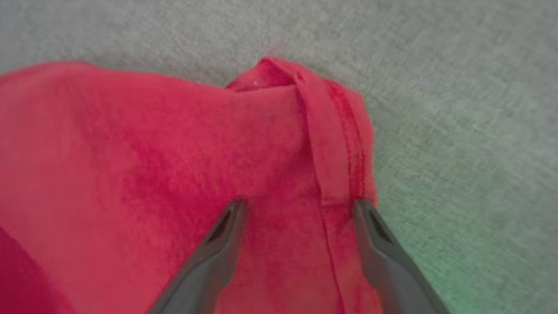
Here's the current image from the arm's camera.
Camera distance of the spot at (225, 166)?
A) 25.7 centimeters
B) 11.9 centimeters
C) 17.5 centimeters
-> B
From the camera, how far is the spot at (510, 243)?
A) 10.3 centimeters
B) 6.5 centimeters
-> A
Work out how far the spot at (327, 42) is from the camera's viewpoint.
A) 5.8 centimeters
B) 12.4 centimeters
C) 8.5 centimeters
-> B
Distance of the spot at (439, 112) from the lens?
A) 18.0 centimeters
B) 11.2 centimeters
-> B
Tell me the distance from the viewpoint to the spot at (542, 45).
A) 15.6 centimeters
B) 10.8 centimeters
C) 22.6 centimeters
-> B
